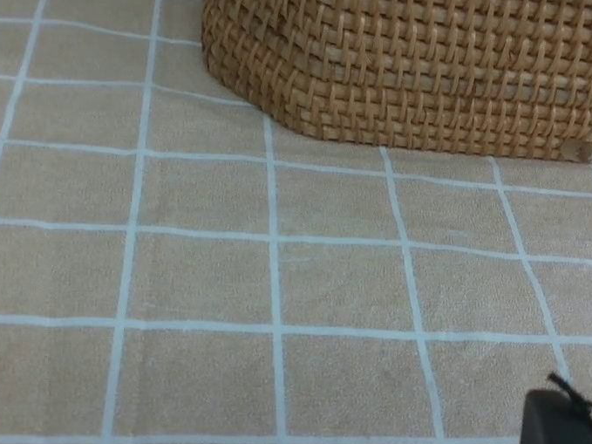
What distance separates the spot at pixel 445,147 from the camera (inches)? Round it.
13 inches

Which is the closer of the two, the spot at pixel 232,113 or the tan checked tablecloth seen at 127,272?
The tan checked tablecloth seen at 127,272

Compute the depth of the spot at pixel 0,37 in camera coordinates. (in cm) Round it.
34 centimetres

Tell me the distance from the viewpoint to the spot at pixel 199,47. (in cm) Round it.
36 centimetres

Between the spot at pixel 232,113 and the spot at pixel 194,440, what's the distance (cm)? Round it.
15 centimetres

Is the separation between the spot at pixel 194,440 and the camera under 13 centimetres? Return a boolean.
False

